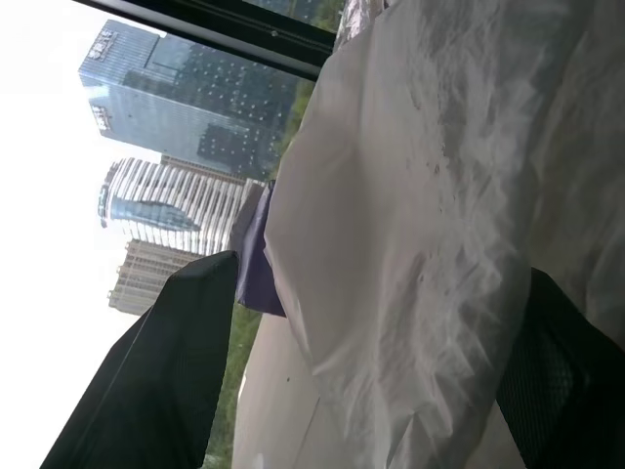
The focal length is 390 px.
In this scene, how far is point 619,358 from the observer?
6.0 cm

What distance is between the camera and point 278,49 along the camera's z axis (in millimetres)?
754

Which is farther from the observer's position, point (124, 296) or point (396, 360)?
point (124, 296)

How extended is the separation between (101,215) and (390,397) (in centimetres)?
93.2

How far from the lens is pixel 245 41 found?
748mm

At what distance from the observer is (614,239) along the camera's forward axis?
0.254 feet

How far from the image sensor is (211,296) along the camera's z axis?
7.9cm

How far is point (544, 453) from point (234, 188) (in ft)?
2.906

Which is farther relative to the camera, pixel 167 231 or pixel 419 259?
pixel 167 231

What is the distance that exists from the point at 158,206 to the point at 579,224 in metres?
0.886

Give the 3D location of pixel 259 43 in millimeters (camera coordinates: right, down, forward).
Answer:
(-103, -375, 749)

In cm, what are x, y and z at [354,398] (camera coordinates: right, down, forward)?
(1.1, 4.2, 9.9)

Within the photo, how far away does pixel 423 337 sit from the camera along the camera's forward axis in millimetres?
79

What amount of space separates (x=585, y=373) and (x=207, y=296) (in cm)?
6.6

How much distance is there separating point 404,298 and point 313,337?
0.154ft

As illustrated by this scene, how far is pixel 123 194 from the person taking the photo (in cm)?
86.2

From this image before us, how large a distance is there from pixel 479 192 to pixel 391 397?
0.148ft

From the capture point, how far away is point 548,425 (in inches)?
2.49

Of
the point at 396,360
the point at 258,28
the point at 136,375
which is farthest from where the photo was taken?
the point at 258,28

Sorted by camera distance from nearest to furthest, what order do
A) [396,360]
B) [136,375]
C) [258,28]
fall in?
[136,375], [396,360], [258,28]

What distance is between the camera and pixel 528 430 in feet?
0.221

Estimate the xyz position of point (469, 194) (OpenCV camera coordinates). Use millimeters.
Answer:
(31, -8, 76)

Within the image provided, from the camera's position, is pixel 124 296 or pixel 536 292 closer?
pixel 536 292
